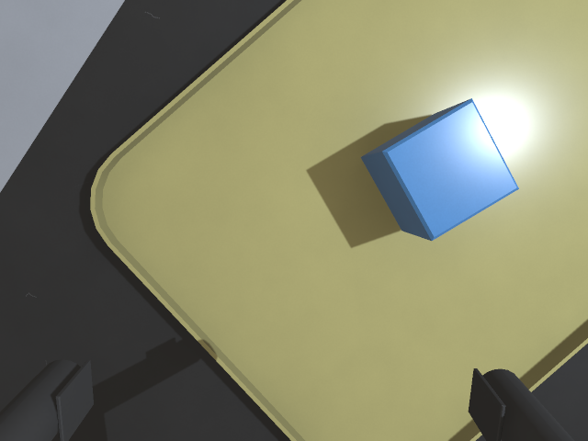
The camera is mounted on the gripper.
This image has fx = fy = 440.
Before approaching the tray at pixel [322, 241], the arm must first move 0.7 in to the right and 0.1 in up.
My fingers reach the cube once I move 2.6 in to the right, 1.7 in up and 3.6 in forward.
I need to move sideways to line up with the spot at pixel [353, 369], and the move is 1.4 in to the right.
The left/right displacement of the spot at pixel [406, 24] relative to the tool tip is 2.4 in to the right.
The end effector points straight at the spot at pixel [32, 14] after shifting 4.9 in to the left and 4.5 in up.
